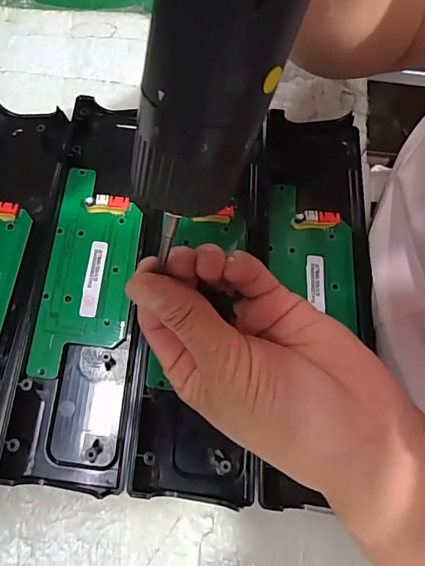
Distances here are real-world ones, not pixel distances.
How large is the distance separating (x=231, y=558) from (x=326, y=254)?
182 millimetres

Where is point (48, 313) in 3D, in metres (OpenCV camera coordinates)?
(-0.101, 0.018, 0.246)

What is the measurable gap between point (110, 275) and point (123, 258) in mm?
14

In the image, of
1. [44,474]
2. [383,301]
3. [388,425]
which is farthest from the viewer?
[383,301]

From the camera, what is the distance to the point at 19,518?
22.5 centimetres

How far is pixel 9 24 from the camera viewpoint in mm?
311

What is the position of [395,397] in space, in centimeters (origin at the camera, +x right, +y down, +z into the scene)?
(6.8, 4.3, 17.8)

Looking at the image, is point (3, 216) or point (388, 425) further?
point (3, 216)

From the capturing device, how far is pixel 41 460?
231 millimetres

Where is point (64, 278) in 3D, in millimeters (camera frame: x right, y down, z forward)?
(-95, -4, 254)

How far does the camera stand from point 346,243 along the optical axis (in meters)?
0.29

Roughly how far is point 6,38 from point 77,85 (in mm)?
75

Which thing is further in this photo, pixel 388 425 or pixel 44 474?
pixel 44 474

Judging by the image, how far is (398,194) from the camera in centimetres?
24.0

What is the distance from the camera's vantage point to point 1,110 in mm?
278

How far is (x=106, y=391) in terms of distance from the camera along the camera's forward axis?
0.25m

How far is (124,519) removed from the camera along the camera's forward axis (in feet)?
0.77

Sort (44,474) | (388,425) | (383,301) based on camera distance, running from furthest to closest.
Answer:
1. (383,301)
2. (44,474)
3. (388,425)

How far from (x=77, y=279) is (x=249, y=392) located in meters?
0.14

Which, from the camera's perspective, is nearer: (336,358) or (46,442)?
(336,358)

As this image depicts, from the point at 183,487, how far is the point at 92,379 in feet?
0.26

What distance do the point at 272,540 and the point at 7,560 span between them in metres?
0.14

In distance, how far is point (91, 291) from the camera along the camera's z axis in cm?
25.4
